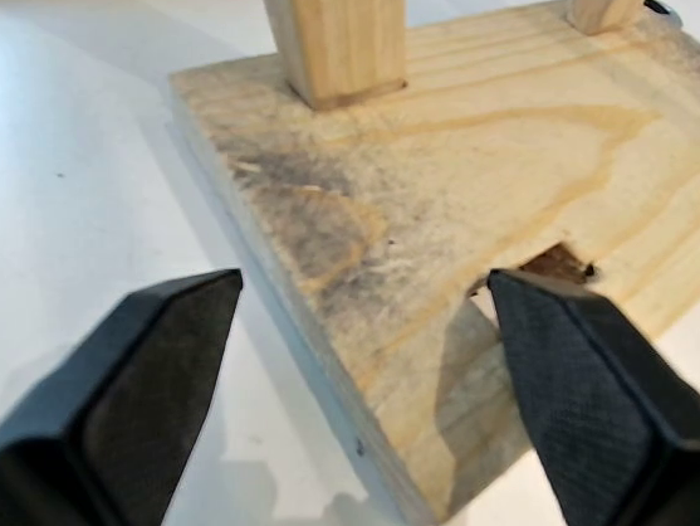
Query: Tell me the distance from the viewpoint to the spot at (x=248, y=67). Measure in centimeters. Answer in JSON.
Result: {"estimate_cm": 15.1}
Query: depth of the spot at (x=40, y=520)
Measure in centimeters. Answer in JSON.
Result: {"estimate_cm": 5.0}
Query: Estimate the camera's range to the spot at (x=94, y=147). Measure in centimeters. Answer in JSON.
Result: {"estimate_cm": 15.8}
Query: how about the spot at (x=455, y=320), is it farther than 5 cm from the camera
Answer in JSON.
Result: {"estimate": true}
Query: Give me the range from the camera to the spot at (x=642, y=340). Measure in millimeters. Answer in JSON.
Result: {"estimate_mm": 60}
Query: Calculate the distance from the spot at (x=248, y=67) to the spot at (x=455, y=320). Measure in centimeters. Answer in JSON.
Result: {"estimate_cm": 12.5}
